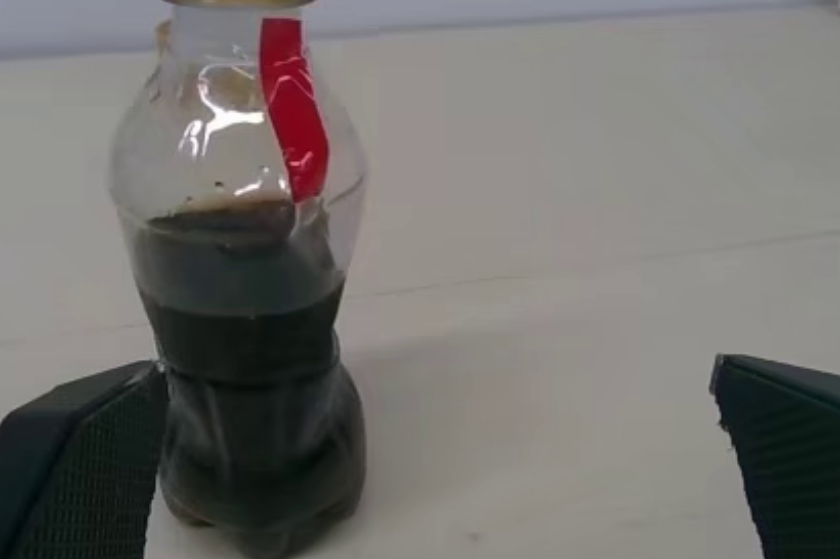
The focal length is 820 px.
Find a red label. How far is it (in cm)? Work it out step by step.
Pixel: (285, 66)
Opposite edges: (272, 19), (314, 195)
Apparent size = √((314 − 272)² + (195 − 19)²) = 181 px
Real size ≈ 3.4 cm
Distance = focal length × real size ÷ apparent size = 820 × 3.4 ÷ 181 = 15.4 cm
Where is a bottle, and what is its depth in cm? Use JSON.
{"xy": [236, 154], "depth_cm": 15.6}
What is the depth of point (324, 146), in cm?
16.1
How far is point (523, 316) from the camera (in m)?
0.31
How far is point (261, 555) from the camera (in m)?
0.21
